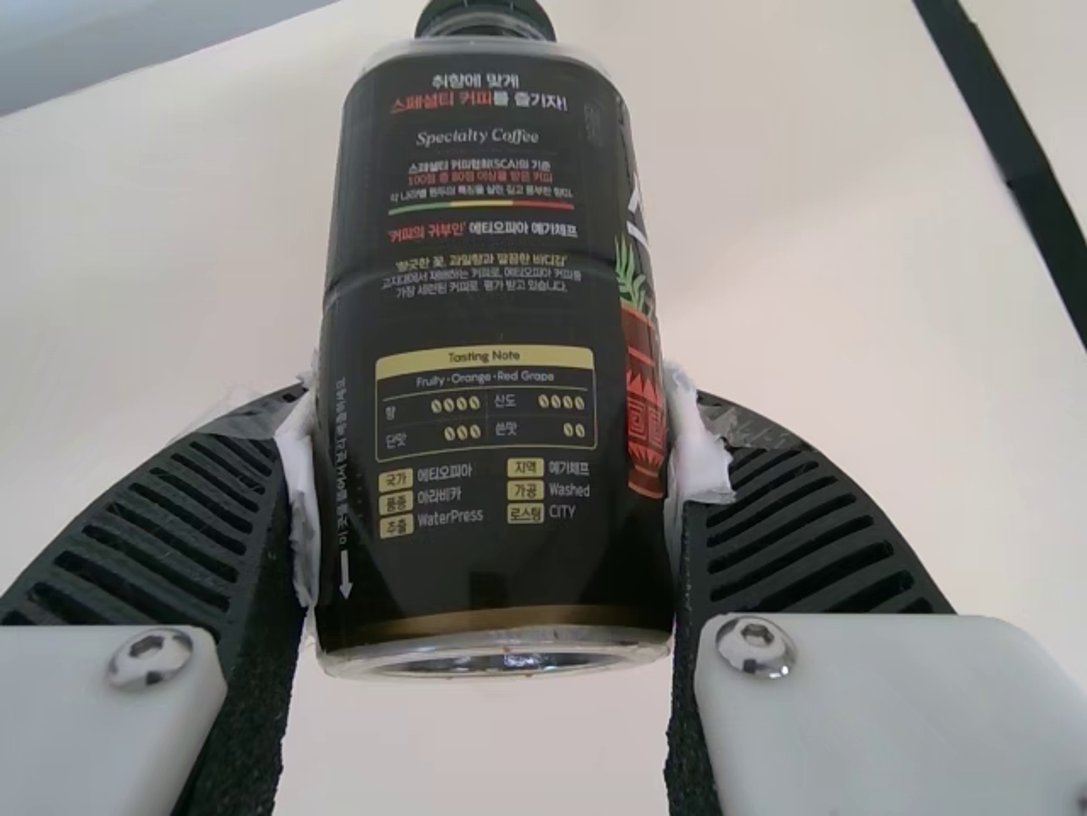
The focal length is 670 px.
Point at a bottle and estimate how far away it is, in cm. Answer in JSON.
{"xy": [493, 442], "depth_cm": 9.2}
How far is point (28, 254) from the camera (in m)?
0.288
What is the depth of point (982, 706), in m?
0.058
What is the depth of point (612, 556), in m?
0.092
